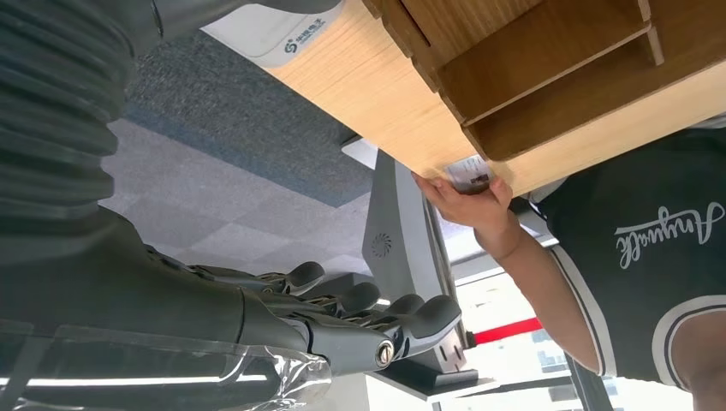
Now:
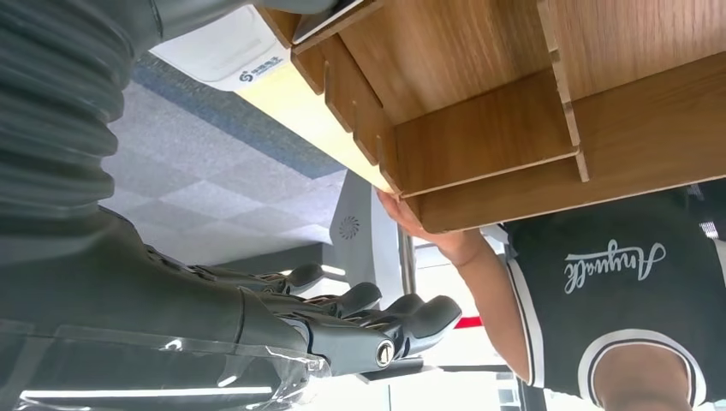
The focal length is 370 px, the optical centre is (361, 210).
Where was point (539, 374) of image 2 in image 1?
[610, 361]
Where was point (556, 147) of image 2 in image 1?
[625, 29]
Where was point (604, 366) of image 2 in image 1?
[680, 342]
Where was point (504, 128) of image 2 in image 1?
[562, 31]
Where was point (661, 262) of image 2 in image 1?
[720, 221]
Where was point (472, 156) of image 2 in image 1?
[532, 65]
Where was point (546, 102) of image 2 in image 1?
out of view
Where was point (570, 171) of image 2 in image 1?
[640, 62]
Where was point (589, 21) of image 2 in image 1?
out of view
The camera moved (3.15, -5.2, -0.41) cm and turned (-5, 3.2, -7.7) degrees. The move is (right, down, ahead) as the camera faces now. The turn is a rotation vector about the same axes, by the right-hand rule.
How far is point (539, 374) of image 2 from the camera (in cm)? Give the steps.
Match in image 1: (610, 361)
Lens distortion: small
Corrected for the turn = (610, 361) rotated by (5, -3.2, 7.7) degrees = (555, 349)
Disparity in y = 349 - 374 = -25 px
Pixels from centre = 349 - 210 = 139 px
Depth = (focal length · move down - pixels from centre · move ahead) / disparity = (370 · (-5.2) - 139 · (-0.41)) / (-25) = (-1924 - (-56.99)) / (-25) = -1867.01 / (-25) = 74.7 cm
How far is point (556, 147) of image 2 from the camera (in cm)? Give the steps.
Match in image 1: (625, 29)
Lens distortion: small
Corrected for the turn = (625, 29) rotated by (5, -3.2, 7.7) degrees = (629, 32)
Disparity in y = 32 - 147 = -115 px
Pixels from centre = 32 - 210 = -178 px
Depth = (focal length · move down - pixels from centre · move ahead) / disparity = (370 · (-5.2) - (-178) · (-0.41)) / (-115) = (-1924 - 72.98) / (-115) = -1996.98 / (-115) = 17.4 cm
